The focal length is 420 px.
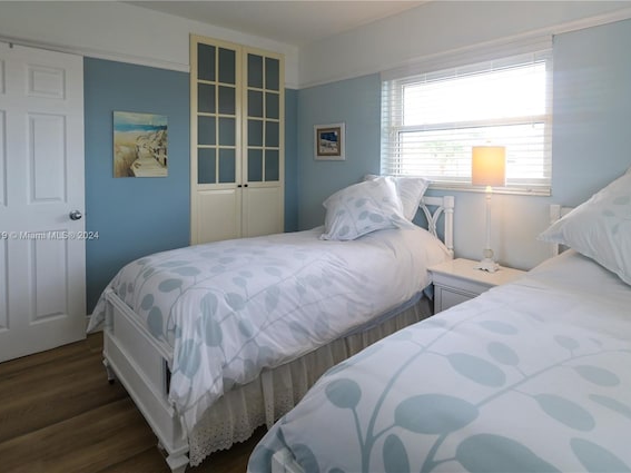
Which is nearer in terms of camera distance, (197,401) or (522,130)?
(197,401)

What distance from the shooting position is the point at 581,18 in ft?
7.81

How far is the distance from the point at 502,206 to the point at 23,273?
10.7 ft

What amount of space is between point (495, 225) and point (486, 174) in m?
0.49

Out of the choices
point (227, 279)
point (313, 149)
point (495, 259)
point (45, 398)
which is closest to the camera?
point (227, 279)

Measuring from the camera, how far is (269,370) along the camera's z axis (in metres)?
1.97

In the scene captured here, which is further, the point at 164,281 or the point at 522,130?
the point at 522,130

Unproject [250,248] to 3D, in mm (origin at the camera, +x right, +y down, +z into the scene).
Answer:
(-391, 74, 2552)

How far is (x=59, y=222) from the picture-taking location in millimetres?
2947

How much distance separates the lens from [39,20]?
2.82m

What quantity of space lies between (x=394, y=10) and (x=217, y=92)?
1.63 meters

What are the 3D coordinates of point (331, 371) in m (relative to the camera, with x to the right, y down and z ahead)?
(0.04, 0.36, 1.14)

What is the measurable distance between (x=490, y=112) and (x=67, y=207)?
3.02 metres

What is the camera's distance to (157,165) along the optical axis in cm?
346

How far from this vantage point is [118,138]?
3.24 meters

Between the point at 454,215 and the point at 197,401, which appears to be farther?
the point at 454,215

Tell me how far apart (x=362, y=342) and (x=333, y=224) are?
2.80 ft

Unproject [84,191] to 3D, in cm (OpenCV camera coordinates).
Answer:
(-168, -32, 305)

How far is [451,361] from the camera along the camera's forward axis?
1072mm

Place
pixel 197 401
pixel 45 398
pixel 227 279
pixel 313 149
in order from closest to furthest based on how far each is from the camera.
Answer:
pixel 197 401, pixel 227 279, pixel 45 398, pixel 313 149

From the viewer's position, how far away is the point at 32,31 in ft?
9.17

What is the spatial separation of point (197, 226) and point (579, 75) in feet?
9.87

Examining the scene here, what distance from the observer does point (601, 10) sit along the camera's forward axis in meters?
2.30
